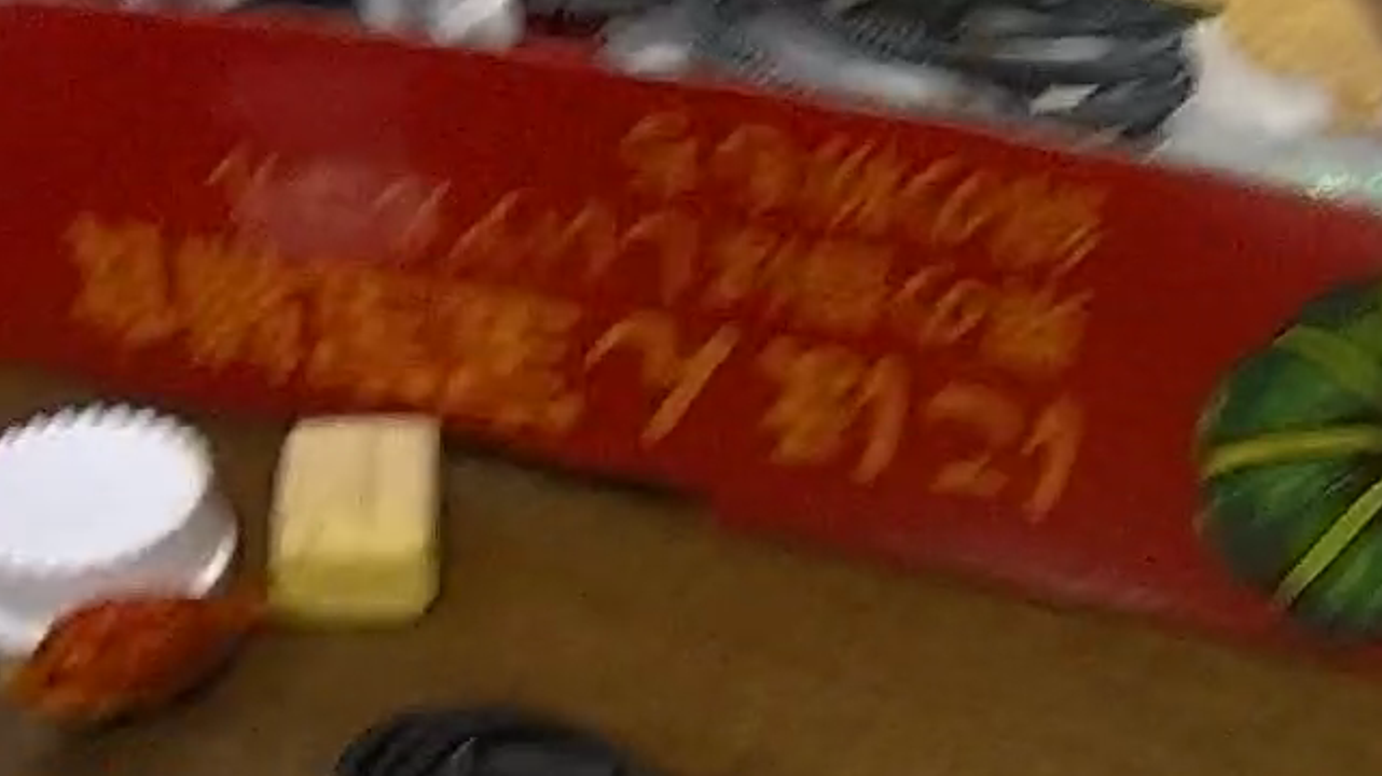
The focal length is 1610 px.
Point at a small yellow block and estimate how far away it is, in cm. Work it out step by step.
Position in the image: (363, 479)
Edges: (272, 520), (436, 520)
Span in pixels = 436 - 272 = 164 px
Actual span ≈ 2.3 cm
Distance from the camera = focal length · actual span / span in pixels = 1610 · 2.3 / 164 = 22.6 cm
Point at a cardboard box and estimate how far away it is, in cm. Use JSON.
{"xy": [1033, 363], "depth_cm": 20.6}
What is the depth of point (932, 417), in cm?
21.5
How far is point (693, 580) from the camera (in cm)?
23.0
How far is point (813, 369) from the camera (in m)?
0.22
